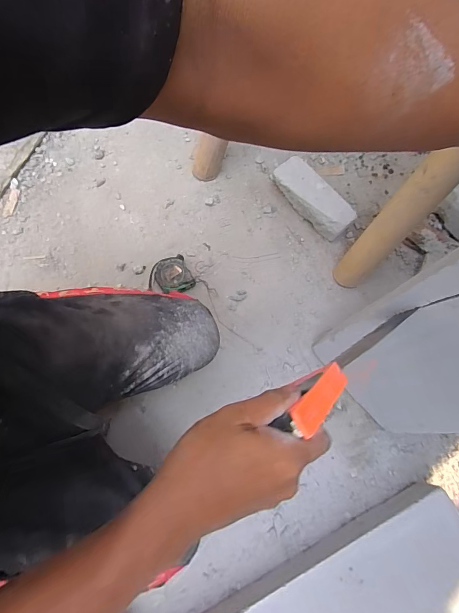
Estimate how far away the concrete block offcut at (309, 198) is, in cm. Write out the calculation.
Edge pixels: (279, 164), (345, 229)
True size ≈ 21.2 cm
Size in the image = sqrt((345 - 279)^2 + (229 - 164)^2) = 93 px
Focal length ≈ 360 px
Distance from the camera = focal length * true size / size in the image = 360 * 21.2 / 93 = 82.1 cm
